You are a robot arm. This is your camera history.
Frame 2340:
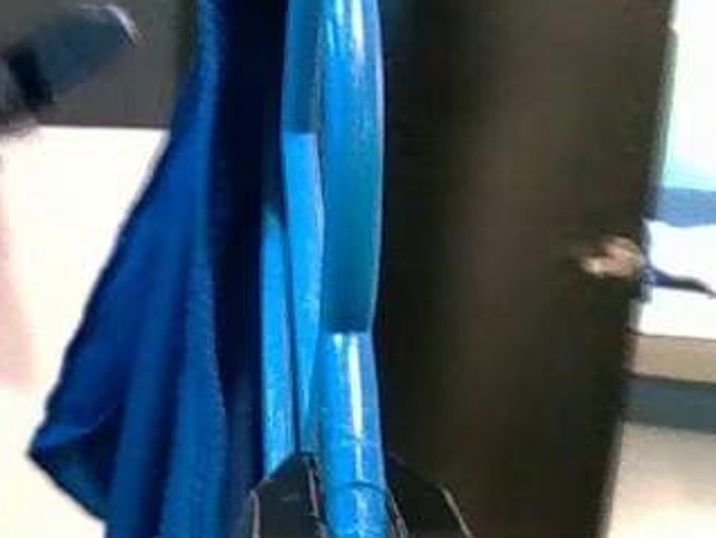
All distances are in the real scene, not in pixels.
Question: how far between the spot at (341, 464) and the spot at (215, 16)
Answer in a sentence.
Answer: distance from the spot at (341, 464) to the spot at (215, 16) is roughly 3 inches

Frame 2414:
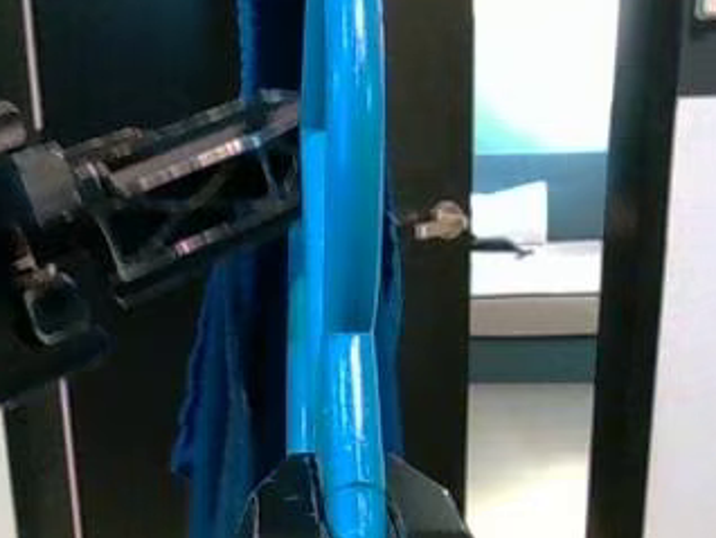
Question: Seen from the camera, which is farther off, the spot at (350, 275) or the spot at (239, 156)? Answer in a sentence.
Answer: Comparing how far the spot at (350, 275) and the spot at (239, 156) are from the camera, the farther is the spot at (239, 156).

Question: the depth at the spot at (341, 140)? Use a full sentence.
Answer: The camera's distance to the spot at (341, 140) comes out to 4 inches.

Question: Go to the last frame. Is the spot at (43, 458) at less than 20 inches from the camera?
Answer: No

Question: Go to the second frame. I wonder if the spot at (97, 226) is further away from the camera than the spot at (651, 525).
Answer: No

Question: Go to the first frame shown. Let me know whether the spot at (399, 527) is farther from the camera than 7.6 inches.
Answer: No

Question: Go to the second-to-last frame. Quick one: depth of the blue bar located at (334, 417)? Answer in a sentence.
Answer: The distance between the lens and the blue bar located at (334, 417) is 3 inches.

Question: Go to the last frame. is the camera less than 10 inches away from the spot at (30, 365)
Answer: Yes

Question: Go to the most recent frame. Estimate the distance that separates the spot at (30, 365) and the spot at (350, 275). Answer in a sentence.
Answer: distance from the spot at (30, 365) to the spot at (350, 275) is roughly 4 inches

